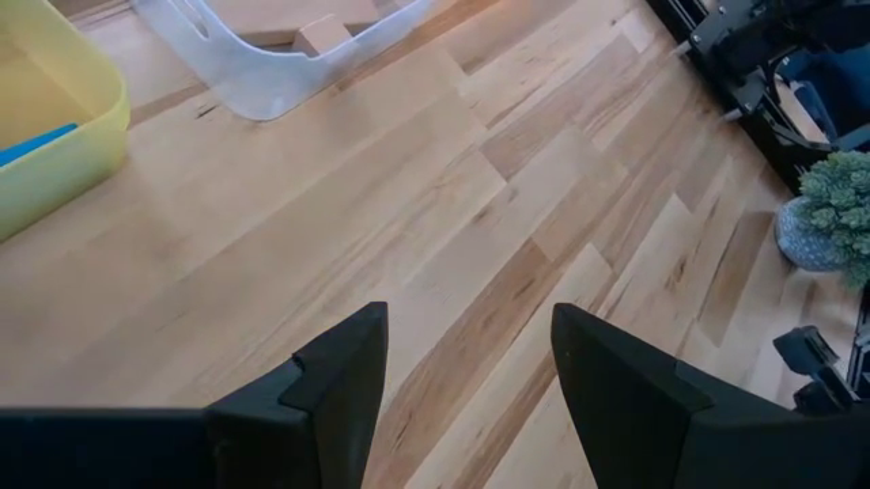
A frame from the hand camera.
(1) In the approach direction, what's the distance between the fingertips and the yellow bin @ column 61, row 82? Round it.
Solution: Roughly 16 centimetres ahead of the tips.
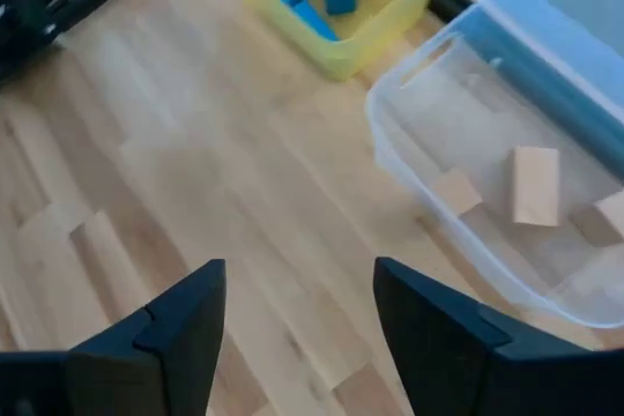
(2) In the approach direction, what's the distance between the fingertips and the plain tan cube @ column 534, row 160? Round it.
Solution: Roughly 18 centimetres ahead of the tips.
